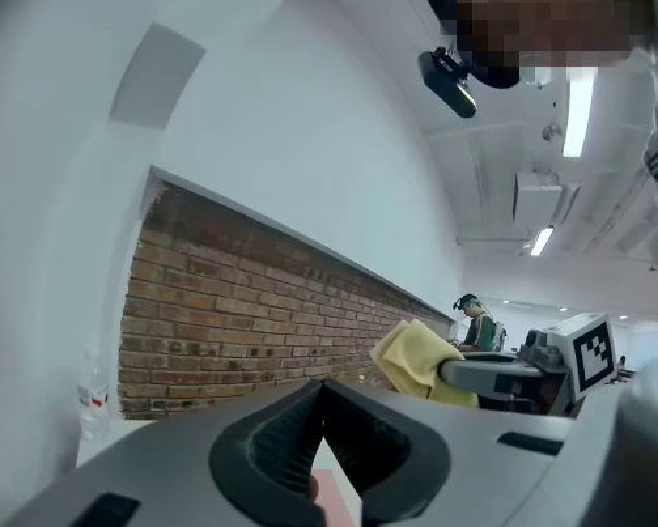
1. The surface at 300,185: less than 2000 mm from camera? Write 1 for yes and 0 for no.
1
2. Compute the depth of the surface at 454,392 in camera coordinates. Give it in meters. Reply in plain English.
From where the picture was taken, the surface at 454,392 is about 0.165 m away.
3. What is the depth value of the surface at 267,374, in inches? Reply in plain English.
Relative to the camera, the surface at 267,374 sits at a depth of 31.5 in.
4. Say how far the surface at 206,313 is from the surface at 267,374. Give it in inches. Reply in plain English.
Going straight from the surface at 206,313 to the surface at 267,374 covers 16.4 in.
